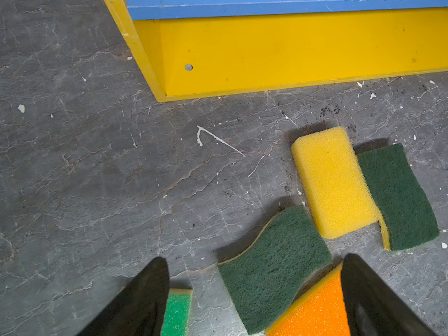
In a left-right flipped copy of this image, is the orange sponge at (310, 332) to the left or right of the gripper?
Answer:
left
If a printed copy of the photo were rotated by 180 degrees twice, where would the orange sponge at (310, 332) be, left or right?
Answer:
right
